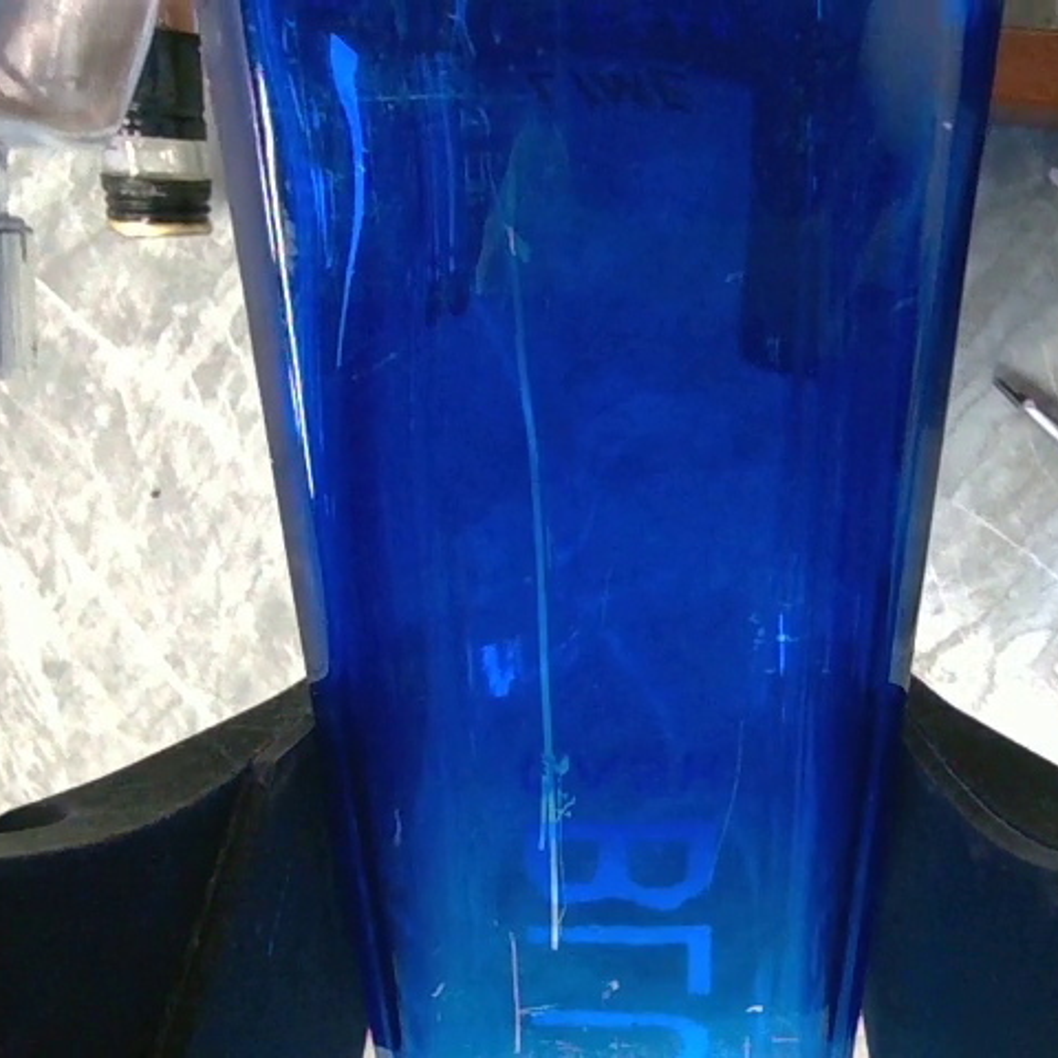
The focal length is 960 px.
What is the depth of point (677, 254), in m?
0.078
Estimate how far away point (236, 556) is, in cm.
34.4
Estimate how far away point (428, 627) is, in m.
0.091
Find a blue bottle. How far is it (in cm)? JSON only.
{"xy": [602, 208], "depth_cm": 7.7}
